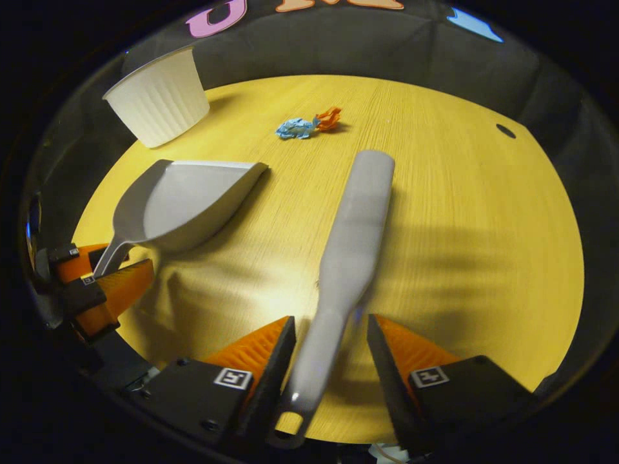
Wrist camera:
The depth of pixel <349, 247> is 12.6 cm.
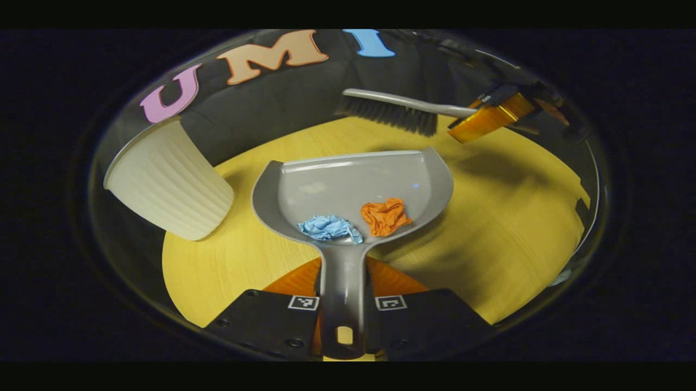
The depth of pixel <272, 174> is 20.2 cm.
